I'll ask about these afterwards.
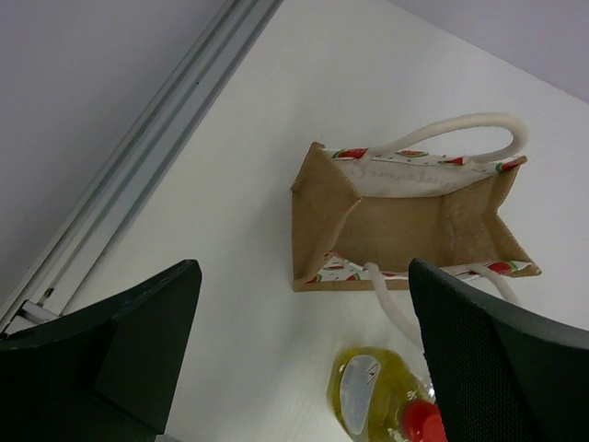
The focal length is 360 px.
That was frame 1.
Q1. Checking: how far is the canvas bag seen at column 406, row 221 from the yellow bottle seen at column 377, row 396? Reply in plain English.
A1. Between the canvas bag seen at column 406, row 221 and the yellow bottle seen at column 377, row 396, the distance is 25.8 cm.

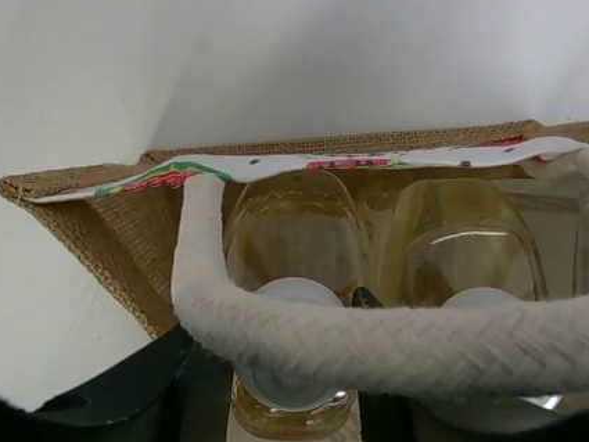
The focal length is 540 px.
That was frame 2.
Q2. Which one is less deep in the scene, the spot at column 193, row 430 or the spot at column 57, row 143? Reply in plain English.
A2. Between the spot at column 193, row 430 and the spot at column 57, row 143, the one that comes first in depth is the spot at column 193, row 430.

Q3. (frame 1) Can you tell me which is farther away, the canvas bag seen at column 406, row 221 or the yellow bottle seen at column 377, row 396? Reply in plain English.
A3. Ranking the canvas bag seen at column 406, row 221 and the yellow bottle seen at column 377, row 396 by depth, the farther comes out as the canvas bag.

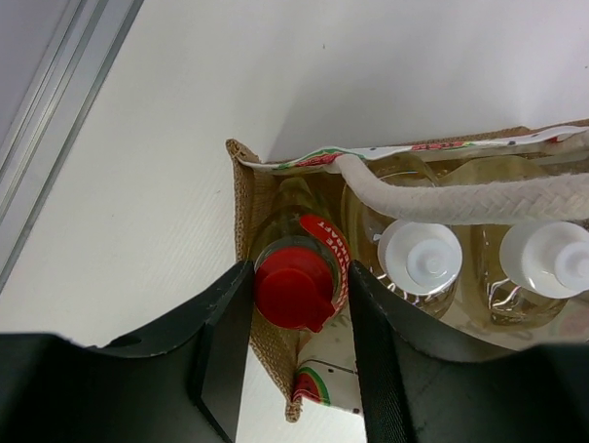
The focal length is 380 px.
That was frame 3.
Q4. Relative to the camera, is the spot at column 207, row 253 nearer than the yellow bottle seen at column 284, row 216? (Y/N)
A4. N

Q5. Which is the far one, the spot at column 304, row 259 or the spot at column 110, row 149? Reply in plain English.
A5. Out of the spot at column 304, row 259 and the spot at column 110, row 149, the one further from the camera is the spot at column 110, row 149.

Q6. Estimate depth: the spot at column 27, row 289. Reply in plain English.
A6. The spot at column 27, row 289 is at a depth of 35.3 cm.

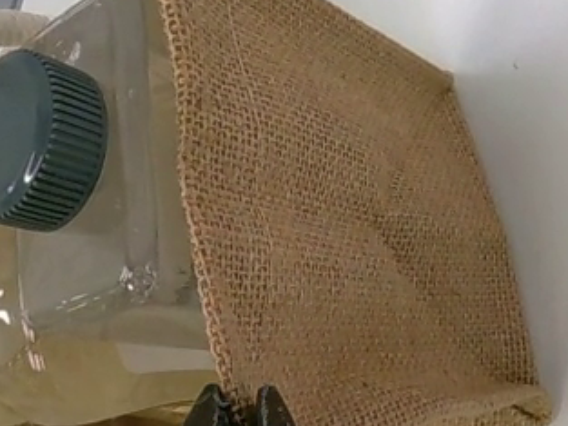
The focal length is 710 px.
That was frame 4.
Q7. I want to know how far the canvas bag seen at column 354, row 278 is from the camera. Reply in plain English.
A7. The camera depth at the canvas bag seen at column 354, row 278 is 17.4 cm.

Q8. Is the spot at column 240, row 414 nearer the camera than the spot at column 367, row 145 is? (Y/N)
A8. Y

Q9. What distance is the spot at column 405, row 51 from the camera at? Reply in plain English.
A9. The spot at column 405, row 51 is at a depth of 25.2 cm.

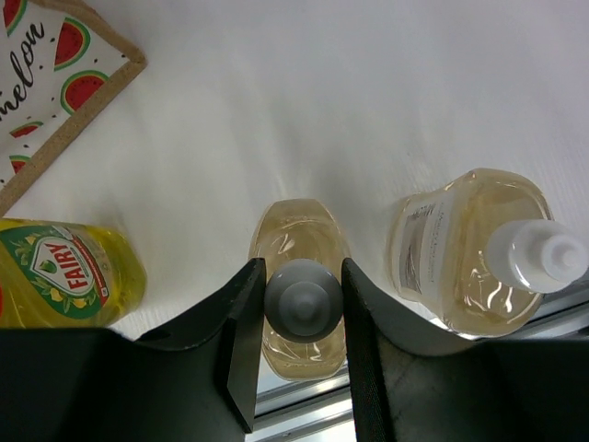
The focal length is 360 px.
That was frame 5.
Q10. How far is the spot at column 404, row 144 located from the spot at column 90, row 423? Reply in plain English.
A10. Straight-line distance, the spot at column 404, row 144 to the spot at column 90, row 423: 32.5 cm.

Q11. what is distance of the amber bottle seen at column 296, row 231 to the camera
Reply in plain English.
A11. The distance from the camera to the amber bottle seen at column 296, row 231 is 15.9 cm.

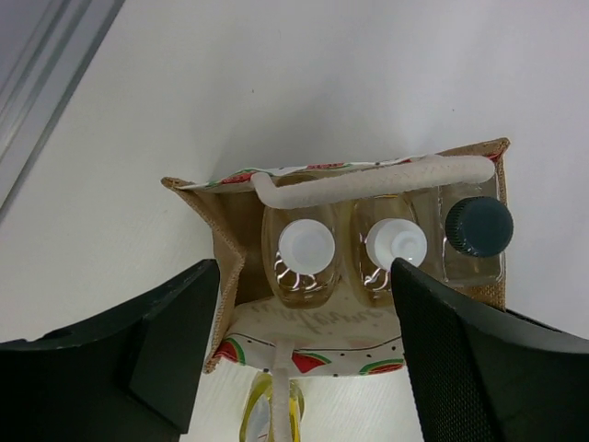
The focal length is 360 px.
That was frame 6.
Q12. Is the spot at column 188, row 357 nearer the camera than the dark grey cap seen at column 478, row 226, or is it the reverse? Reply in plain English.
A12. For the spot at column 188, row 357 versus the dark grey cap seen at column 478, row 226, closer to the camera is the spot at column 188, row 357.

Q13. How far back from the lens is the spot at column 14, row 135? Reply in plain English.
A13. The spot at column 14, row 135 lies at roughly 37.5 cm from the camera.

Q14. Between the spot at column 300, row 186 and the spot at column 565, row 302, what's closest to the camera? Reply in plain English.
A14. For the spot at column 300, row 186 versus the spot at column 565, row 302, closer to the camera is the spot at column 300, row 186.

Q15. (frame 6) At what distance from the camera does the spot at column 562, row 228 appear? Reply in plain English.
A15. Relative to the camera, the spot at column 562, row 228 sits at a depth of 39.5 cm.

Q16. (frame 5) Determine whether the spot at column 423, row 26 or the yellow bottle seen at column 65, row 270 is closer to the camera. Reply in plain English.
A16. Of the yellow bottle seen at column 65, row 270 and the spot at column 423, row 26, the one nearer the lens is the yellow bottle seen at column 65, row 270.

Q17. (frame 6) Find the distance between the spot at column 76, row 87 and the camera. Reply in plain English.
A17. Along the camera's viewing axis, the spot at column 76, row 87 is 36.8 cm out.

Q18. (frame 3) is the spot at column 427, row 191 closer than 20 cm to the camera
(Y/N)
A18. Y

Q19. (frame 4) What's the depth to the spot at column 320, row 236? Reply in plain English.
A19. From where the picture was taken, the spot at column 320, row 236 is about 16.8 cm away.

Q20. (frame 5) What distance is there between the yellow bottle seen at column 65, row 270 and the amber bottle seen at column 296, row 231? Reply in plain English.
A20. The Euclidean distance from the yellow bottle seen at column 65, row 270 to the amber bottle seen at column 296, row 231 measures 16.5 cm.

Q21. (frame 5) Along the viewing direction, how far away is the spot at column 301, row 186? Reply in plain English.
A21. The spot at column 301, row 186 sits 32.3 cm from the camera.

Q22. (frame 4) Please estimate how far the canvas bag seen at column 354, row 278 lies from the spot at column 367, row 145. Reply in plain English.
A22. In the real scene, the canvas bag seen at column 354, row 278 and the spot at column 367, row 145 are separated by 4.6 cm, point to point.

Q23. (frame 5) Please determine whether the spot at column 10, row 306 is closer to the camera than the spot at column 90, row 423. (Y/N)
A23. N

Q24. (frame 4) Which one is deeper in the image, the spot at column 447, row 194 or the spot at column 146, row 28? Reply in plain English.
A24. When the spot at column 146, row 28 and the spot at column 447, row 194 are compared by camera distance, the farther is the spot at column 447, row 194.

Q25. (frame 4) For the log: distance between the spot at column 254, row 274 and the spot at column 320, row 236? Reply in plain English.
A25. Going straight from the spot at column 254, row 274 to the spot at column 320, row 236 covers 2.9 cm.

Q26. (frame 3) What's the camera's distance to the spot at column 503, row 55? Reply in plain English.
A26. Measured from the camera, the spot at column 503, row 55 is 31.2 cm away.

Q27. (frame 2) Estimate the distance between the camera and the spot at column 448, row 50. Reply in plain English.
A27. The photo places the spot at column 448, row 50 at a depth of 30.1 cm.

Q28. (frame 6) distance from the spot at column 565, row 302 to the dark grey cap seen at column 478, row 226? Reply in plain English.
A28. The vector from the spot at column 565, row 302 to the dark grey cap seen at column 478, row 226 has a length of 28.7 cm.

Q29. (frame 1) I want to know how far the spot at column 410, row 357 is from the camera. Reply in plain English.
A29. Looking through the camera, the spot at column 410, row 357 is about 44.5 cm away.

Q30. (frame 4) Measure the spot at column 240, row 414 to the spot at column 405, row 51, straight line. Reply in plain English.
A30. In the real scene, the spot at column 240, row 414 and the spot at column 405, row 51 are separated by 16.3 cm, point to point.

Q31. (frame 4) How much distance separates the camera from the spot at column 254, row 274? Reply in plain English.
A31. The camera is separated from the spot at column 254, row 274 by 14.4 cm.

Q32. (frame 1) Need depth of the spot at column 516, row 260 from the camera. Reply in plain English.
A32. Along the camera's viewing axis, the spot at column 516, row 260 is 34.2 cm out.

